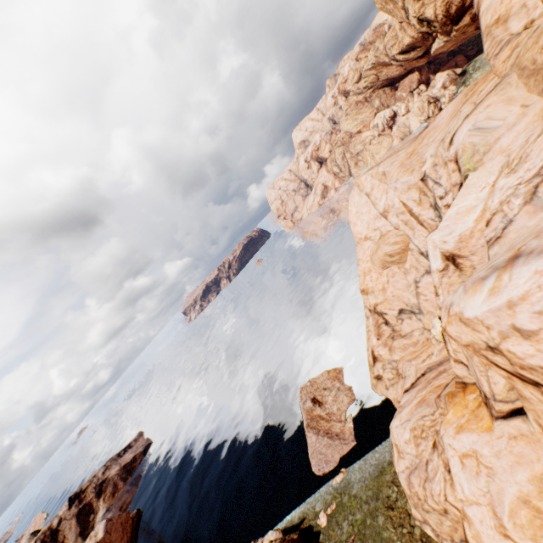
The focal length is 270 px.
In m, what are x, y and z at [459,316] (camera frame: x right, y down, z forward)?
(5.67, 1.34, 8.20)

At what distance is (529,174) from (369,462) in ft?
93.1

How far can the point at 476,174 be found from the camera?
1423 centimetres

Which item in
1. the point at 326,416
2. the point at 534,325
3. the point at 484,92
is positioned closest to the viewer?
the point at 534,325

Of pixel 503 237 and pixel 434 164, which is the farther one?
pixel 434 164

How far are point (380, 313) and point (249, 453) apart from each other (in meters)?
31.2

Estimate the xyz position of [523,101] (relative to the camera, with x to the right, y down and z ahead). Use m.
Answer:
(12.57, -8.50, 13.56)

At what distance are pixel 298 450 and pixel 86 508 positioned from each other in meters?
75.5

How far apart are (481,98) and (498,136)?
3.48 m

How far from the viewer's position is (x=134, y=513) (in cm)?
5406

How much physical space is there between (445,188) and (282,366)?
46.0 m

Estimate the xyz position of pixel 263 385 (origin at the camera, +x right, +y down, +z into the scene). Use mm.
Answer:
(-1664, 23564, 56062)

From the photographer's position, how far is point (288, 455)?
37188 mm

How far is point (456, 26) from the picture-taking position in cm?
6988

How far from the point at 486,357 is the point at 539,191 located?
7143mm

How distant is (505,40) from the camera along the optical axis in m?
15.2

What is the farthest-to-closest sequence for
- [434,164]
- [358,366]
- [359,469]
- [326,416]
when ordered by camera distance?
1. [358,366]
2. [326,416]
3. [359,469]
4. [434,164]

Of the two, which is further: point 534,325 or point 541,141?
point 541,141

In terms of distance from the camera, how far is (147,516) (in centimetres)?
5466

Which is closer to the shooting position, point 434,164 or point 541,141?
point 541,141

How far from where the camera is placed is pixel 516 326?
650 centimetres

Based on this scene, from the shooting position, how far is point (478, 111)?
14.9 meters

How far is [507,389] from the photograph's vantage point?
1138 centimetres
